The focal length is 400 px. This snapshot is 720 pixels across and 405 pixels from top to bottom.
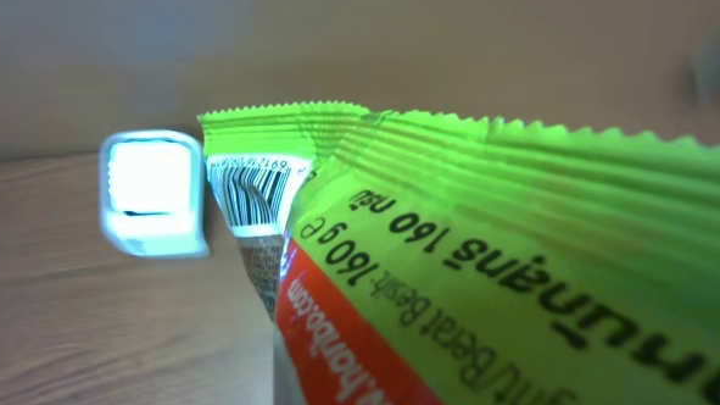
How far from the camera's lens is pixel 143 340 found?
420mm

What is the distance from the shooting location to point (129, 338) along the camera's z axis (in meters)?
0.421

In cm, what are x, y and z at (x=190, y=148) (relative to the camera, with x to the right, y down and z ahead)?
(-18.4, -5.9, 43.2)

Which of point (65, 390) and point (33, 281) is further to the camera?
point (33, 281)

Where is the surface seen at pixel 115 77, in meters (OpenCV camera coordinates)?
(-0.273, -0.140, 0.444)

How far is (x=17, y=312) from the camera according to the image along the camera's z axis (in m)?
0.431

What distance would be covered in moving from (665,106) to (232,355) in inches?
26.94

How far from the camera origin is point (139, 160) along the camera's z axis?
1.410ft

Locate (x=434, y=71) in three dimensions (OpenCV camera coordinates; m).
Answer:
(0.091, -0.159, 0.479)

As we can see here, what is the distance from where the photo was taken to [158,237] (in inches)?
16.51

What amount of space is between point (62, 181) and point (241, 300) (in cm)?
29.3

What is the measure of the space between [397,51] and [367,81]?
0.175 ft

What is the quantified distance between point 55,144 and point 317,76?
1.195 ft

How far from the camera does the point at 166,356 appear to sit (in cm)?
41.3

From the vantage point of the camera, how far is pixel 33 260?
46.0 centimetres

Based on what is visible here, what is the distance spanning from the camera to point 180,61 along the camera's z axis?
1.424ft

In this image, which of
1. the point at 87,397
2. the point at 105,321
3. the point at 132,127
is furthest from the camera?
the point at 132,127

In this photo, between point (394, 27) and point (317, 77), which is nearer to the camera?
point (394, 27)

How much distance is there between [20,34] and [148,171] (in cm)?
17.2

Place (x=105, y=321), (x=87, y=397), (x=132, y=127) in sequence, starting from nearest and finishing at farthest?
(x=87, y=397)
(x=105, y=321)
(x=132, y=127)

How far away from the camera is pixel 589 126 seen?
59.9cm

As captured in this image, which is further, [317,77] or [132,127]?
[132,127]

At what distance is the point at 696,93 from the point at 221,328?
71.4 centimetres
